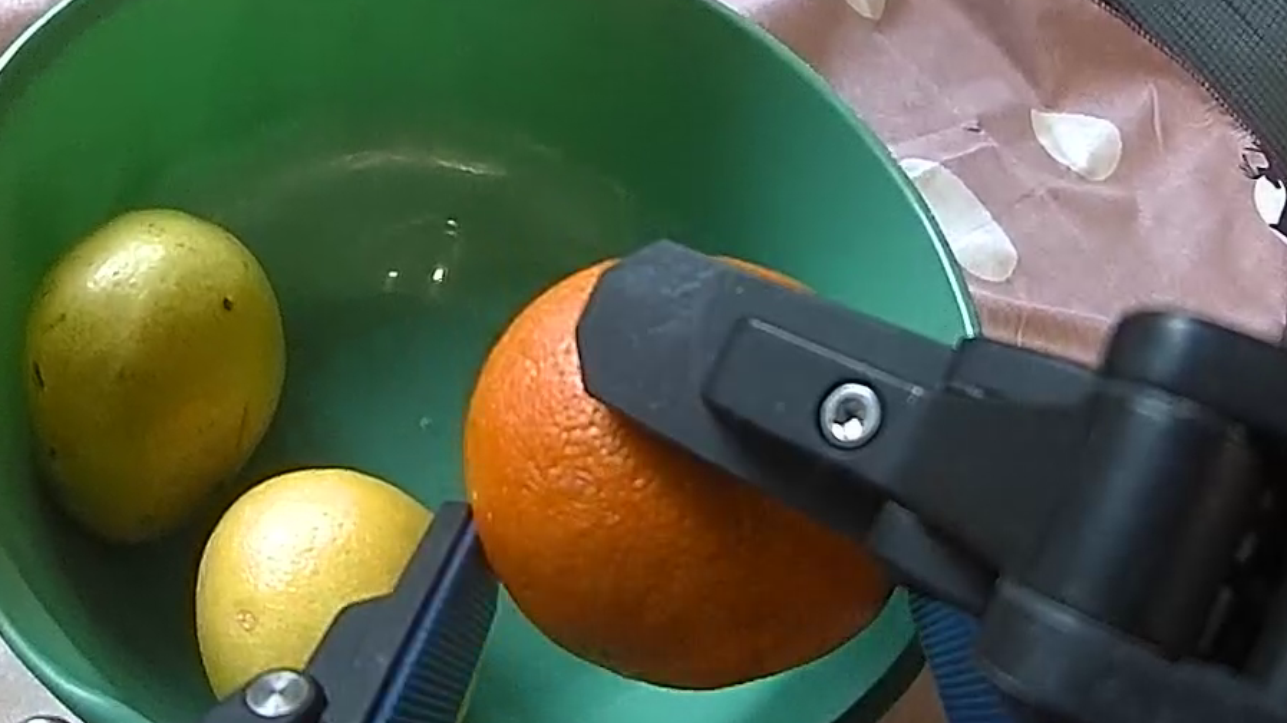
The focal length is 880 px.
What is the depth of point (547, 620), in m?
0.096
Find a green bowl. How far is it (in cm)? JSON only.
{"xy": [431, 115], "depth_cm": 22.3}
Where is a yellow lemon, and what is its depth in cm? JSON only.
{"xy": [312, 542], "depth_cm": 12.5}
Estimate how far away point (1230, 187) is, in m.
0.516
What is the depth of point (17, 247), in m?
0.125
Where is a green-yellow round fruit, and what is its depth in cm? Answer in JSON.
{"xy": [152, 349], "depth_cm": 12.9}
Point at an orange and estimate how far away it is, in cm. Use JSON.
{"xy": [670, 575], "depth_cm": 8.9}
